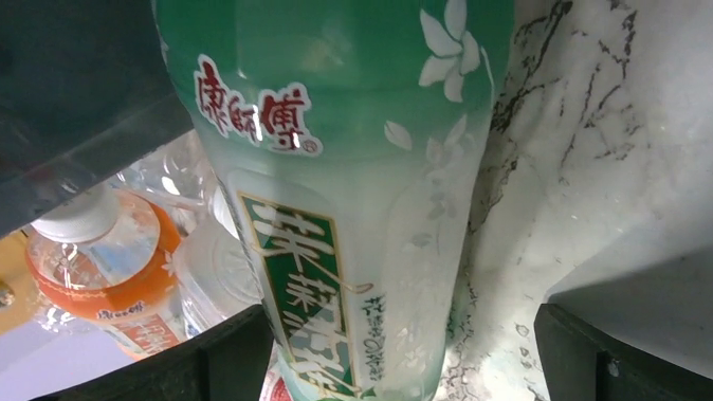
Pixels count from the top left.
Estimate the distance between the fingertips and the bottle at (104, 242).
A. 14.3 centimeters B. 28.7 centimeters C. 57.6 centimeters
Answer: A
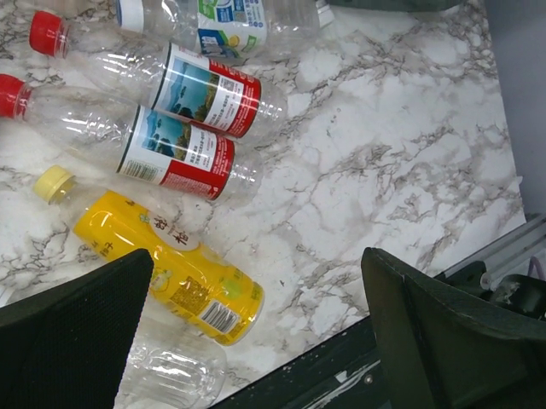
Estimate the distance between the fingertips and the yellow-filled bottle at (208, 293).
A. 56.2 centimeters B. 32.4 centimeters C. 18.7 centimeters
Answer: C
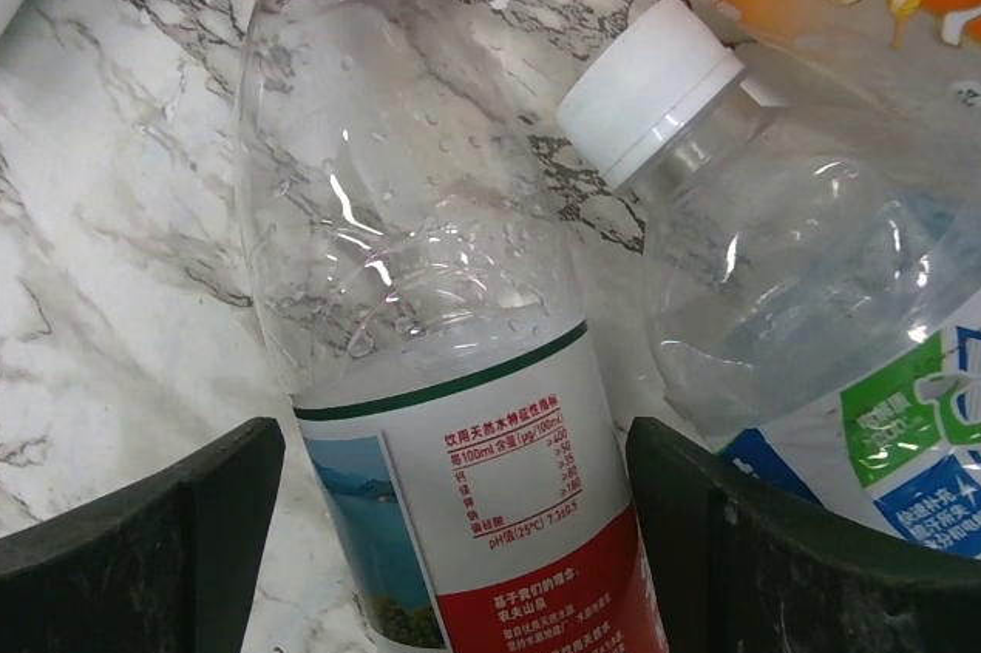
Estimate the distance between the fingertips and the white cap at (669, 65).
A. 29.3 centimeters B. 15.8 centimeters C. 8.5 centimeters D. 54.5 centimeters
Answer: C
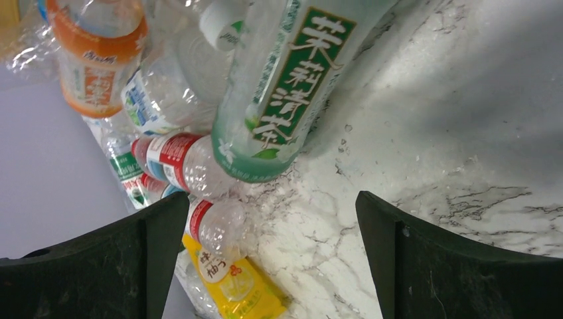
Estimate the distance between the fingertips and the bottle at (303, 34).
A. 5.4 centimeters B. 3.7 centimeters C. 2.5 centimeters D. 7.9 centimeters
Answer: D
